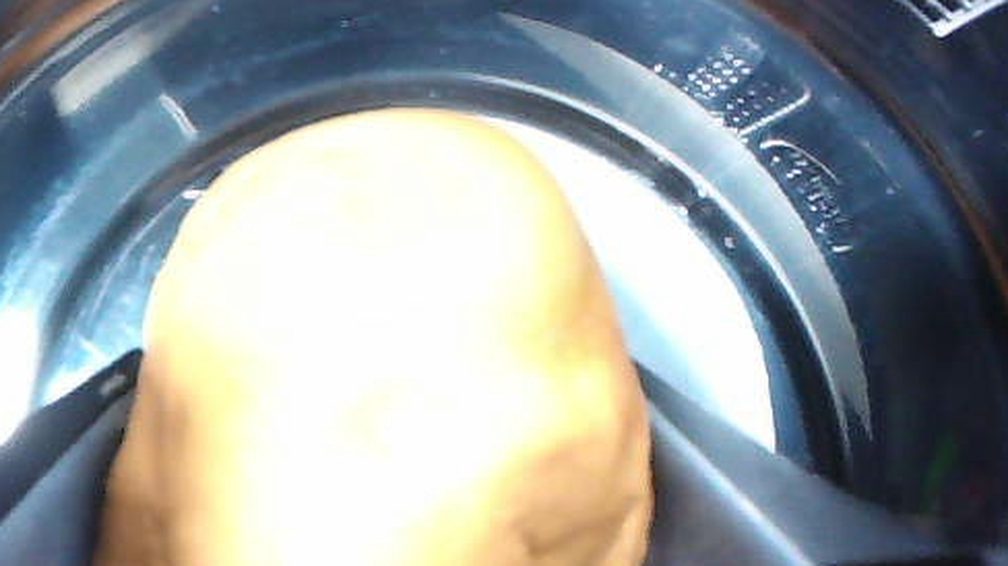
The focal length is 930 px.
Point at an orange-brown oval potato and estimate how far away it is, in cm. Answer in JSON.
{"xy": [391, 412], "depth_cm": 8.2}
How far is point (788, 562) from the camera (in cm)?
8.5
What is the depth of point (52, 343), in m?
0.174
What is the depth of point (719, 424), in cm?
10.7
